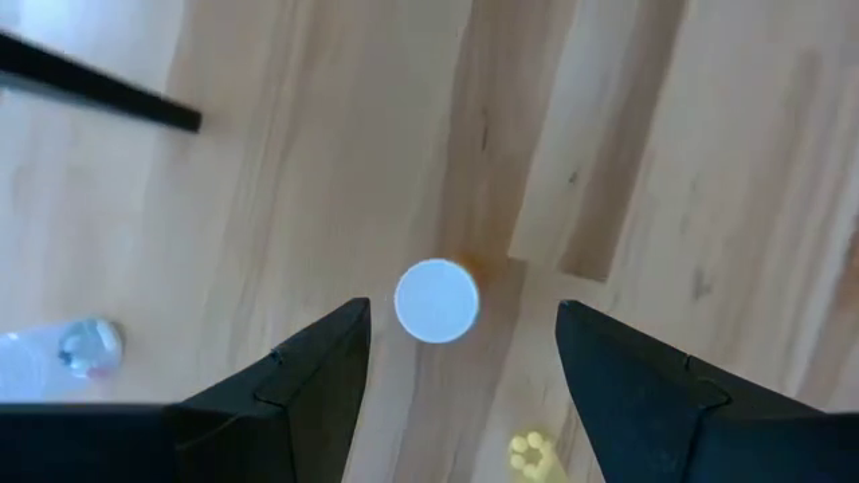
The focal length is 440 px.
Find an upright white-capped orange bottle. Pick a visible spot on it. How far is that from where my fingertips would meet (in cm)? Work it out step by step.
Where the fingertips would meet: pixel (472, 321), depth ~ 11.0 cm
Upright white-capped orange bottle: pixel (438, 299), depth ~ 13.9 cm
Ahead = object depth - fingertip depth = 13.9 - 11.0 = 2.9 cm
Right of the fingertips ~ -0.8 cm
Down from the fingertips ~ -0.2 cm
Distance = sqrt(ahead**2 + right**2 + down**2) = sqrt(2.9**2 + (-0.8)**2 + (-0.2)**2) = 3.0 cm
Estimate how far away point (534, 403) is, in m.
0.201
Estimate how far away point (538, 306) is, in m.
0.199
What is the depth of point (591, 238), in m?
0.195
